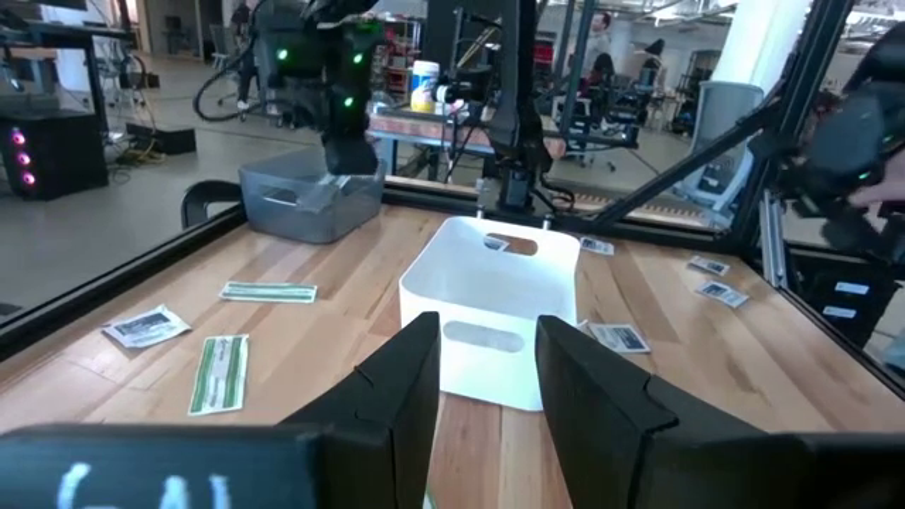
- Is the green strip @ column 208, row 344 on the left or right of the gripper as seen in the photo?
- Left
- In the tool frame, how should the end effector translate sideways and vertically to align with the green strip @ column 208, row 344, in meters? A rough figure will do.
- Left by 0.22 meters, then down by 0.14 meters
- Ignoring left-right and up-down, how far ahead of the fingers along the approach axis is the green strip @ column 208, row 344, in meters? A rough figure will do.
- 0.23 meters
